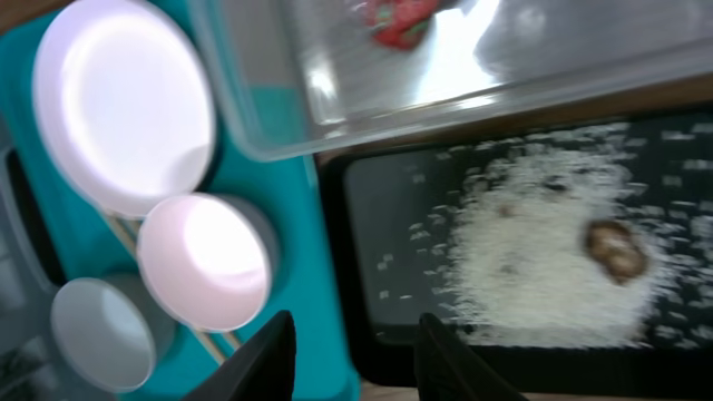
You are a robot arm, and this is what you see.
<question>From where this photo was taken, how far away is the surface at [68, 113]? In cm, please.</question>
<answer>~33.4 centimeters</answer>
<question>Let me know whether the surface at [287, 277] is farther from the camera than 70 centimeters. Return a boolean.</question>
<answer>false</answer>
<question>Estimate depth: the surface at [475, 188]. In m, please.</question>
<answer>~0.267 meters</answer>
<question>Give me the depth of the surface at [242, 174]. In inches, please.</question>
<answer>~12.4 inches</answer>
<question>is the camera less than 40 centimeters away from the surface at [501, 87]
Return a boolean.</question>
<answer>true</answer>
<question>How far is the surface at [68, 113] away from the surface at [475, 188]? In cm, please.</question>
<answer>~36.9 centimeters</answer>
